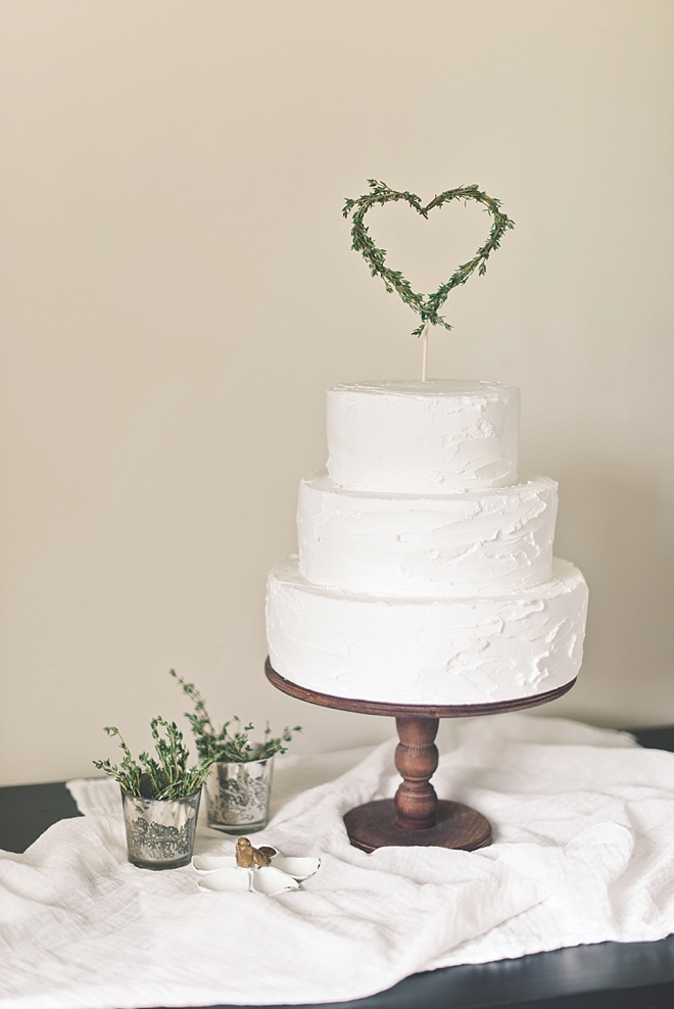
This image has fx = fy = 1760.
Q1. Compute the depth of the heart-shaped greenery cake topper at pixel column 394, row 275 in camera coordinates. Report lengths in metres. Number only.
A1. 1.36

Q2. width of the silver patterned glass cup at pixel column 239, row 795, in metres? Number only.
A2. 0.06

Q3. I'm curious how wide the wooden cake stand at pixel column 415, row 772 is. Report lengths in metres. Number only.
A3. 0.23

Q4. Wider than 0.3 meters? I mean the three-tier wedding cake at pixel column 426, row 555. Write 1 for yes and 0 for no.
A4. 0

